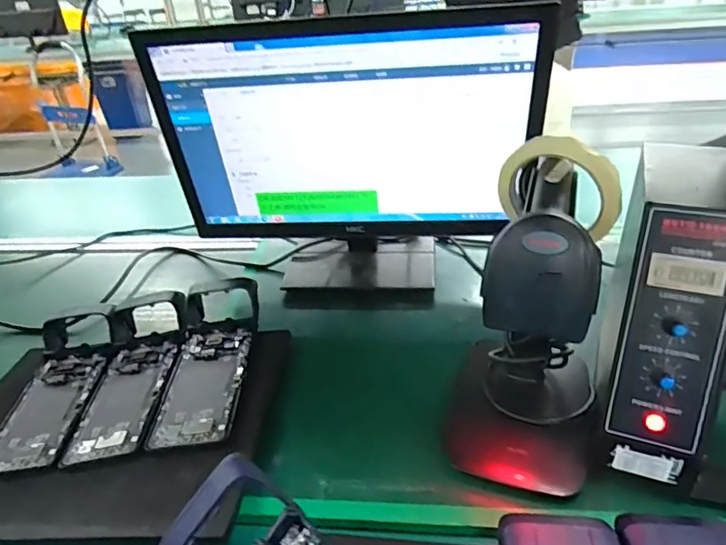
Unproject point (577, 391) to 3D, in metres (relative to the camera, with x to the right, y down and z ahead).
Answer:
(0.206, 0.115, 0.492)

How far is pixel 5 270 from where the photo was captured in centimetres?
82.1

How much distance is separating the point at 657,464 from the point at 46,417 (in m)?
0.565

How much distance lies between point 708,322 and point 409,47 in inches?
14.63

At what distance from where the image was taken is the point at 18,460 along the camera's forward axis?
19.06 inches

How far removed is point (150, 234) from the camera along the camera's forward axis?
96.7cm

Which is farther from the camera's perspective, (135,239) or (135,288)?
(135,239)

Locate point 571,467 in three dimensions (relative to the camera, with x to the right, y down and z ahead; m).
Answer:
(0.176, 0.164, 0.432)

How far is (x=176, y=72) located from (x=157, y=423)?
37.5 cm

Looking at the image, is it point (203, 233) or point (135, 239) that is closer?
point (203, 233)

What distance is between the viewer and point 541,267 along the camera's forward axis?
1.039ft

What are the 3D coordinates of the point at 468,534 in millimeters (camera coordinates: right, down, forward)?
(84, 209, 408)

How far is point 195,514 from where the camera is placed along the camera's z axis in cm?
32.4

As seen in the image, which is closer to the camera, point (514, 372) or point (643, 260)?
point (643, 260)

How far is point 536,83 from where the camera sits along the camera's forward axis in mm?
537

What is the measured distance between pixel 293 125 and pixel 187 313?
0.263 metres

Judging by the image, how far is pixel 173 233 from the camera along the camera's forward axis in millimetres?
972

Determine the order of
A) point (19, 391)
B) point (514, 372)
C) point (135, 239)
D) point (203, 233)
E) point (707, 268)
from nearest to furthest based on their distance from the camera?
point (707, 268) → point (514, 372) → point (19, 391) → point (203, 233) → point (135, 239)

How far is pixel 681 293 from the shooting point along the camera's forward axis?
0.372 metres

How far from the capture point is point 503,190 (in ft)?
1.501

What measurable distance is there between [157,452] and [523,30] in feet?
1.744

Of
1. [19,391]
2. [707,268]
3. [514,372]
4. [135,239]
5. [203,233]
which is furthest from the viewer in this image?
[135,239]

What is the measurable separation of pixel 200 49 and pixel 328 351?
1.216ft
